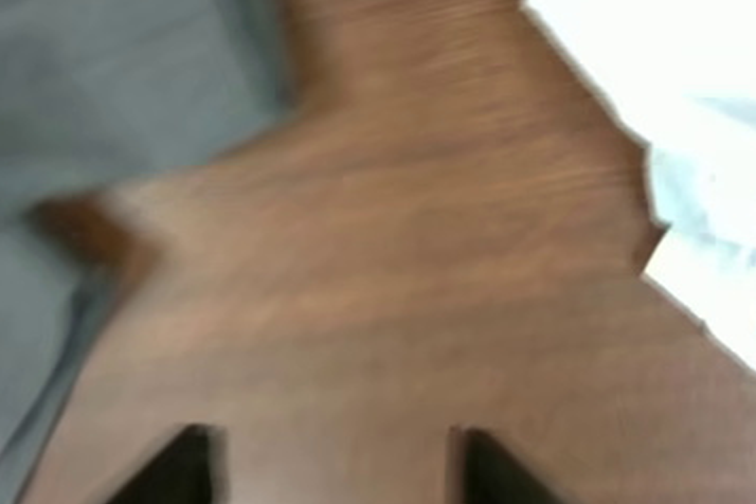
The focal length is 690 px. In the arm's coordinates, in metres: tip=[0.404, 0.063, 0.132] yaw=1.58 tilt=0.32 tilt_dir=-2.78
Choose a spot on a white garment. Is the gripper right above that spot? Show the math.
White garment: at (721, 5)
Spot straight below the gripper: (385, 257)
Gap right in the image ≈ 0.097 m
Gap up in the image ≈ 0.080 m
Image right, in the arm's axes = (cos(yaw), sin(yaw)) = (cos(1.58), sin(1.58)) = (-0.009, 1.000)
Image up, in the arm's axes = (-sin(yaw), cos(yaw)) = (-1.000, -0.009)
Move = gap right × image right + gap up × image up = 0.097 × (-0.009, 1.000) + 0.080 × (-1.000, -0.009) = (-0.081, 0.096) m
New position = tip + move = (0.404, 0.063) + (-0.081, 0.096) = (0.323, 0.159) m
Length of the move = √((-0.081)² + 0.096²) = 0.126 m
Lined up (within 0.02 m)? 0.126 ≥ 0.02, so no
